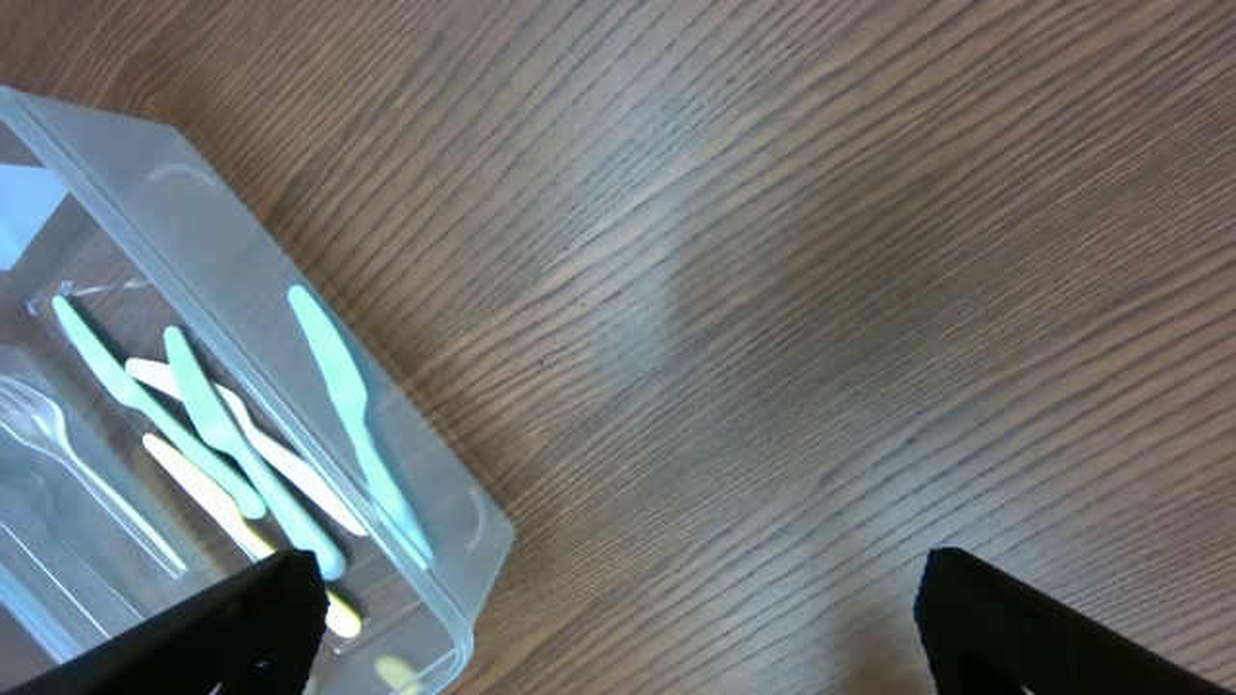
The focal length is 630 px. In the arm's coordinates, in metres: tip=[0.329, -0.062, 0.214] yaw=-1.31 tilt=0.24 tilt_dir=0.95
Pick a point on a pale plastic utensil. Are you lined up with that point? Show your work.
Pale plastic utensil: at (151, 373)
Where the gripper would land: (684, 308)
Gap right in the image ≈ -0.310 m
Gap up in the image ≈ -0.049 m
Image right, in the arm's axes = (cos(yaw), sin(yaw)) = (cos(-1.31), sin(-1.31)) = (0.258, -0.966)
Image up, in the arm's axes = (-sin(yaw), cos(yaw)) = (0.966, 0.258)
Move = gap right × image right + gap up × image up = -0.310 × (0.258, -0.966) + (-0.049) × (0.966, 0.258) = (-0.127, 0.287) m
Goal = tip + move = (0.329, -0.062) + (-0.127, 0.287) = (0.202, 0.225) m
Length of the move = √((-0.127)² + 0.287²) = 0.314 m
Lined up (within 0.02 m)? 0.314 ≥ 0.02, so no
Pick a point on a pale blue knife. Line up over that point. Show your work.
Pale blue knife: at (344, 385)
Where the gripper would land: (684, 308)
Gap right in the image ≈ -0.180 m
Gap up in the image ≈ -0.047 m
Image right, in the arm's axes = (cos(yaw), sin(yaw)) = (cos(-1.31), sin(-1.31)) = (0.258, -0.966)
Image up, in the arm's axes = (-sin(yaw), cos(yaw)) = (0.966, 0.258)
Move = gap right × image right + gap up × image up = -0.180 × (0.258, -0.966) + (-0.047) × (0.966, 0.258) = (-0.092, 0.162) m
Goal = tip + move = (0.329, -0.062) + (-0.092, 0.162) = (0.237, 0.100) m
Length of the move = √((-0.092)² + 0.162²) = 0.186 m
Already lined up (within 0.02 m)? 0.186 ≥ 0.02, so no
